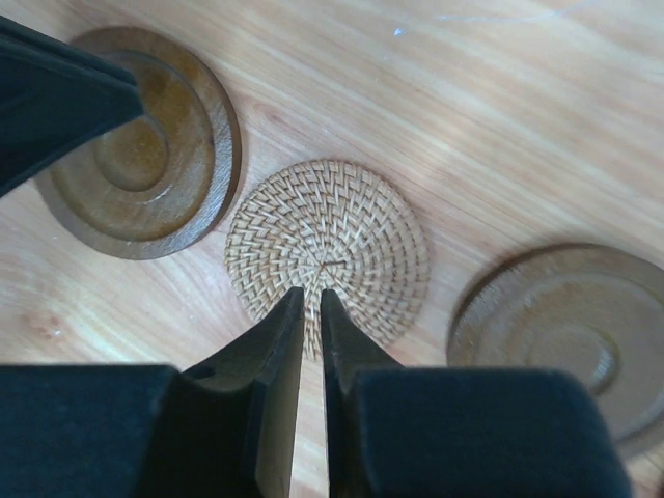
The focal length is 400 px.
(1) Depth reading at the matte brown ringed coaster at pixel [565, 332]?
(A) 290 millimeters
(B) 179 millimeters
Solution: (B) 179 millimeters
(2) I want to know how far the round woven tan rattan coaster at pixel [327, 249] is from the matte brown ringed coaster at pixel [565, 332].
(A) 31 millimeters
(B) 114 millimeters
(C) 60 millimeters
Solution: (B) 114 millimeters
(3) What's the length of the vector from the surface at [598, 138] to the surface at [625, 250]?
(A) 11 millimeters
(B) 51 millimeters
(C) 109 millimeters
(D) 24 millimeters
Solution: (B) 51 millimeters
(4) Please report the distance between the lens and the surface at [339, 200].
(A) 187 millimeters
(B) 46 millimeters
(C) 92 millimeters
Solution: (A) 187 millimeters
